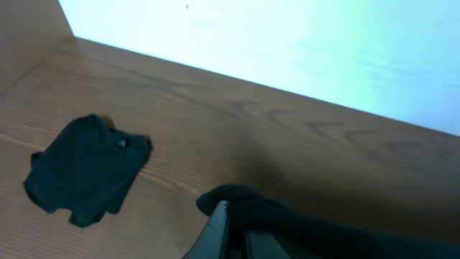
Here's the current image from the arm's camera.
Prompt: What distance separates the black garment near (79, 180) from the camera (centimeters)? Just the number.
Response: 40.0

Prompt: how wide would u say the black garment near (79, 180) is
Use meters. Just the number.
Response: 0.162

